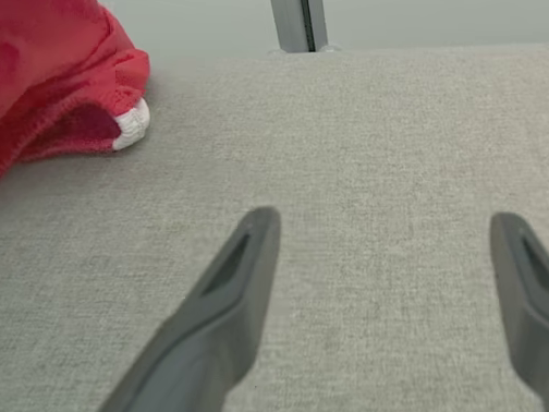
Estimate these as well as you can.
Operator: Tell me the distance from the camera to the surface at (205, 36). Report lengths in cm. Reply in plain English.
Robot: Relative to the camera, the surface at (205, 36) sits at a depth of 70.8 centimetres.
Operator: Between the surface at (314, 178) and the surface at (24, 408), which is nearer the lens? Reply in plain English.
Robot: The surface at (24, 408) and the surface at (314, 178) differ in depth, and the closer of them is the surface at (24, 408).
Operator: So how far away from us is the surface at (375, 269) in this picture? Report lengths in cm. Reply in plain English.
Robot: Relative to the camera, the surface at (375, 269) sits at a depth of 20.4 centimetres.
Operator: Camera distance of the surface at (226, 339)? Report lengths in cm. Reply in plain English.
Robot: The surface at (226, 339) lies at roughly 8.2 centimetres from the camera.
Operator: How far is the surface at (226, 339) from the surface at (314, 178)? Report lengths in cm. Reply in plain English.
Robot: The 3D distance between the surface at (226, 339) and the surface at (314, 178) comes to 17.8 centimetres.
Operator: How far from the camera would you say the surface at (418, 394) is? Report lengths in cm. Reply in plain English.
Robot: From the viewpoint of this photo, the surface at (418, 394) is 16.3 centimetres away.
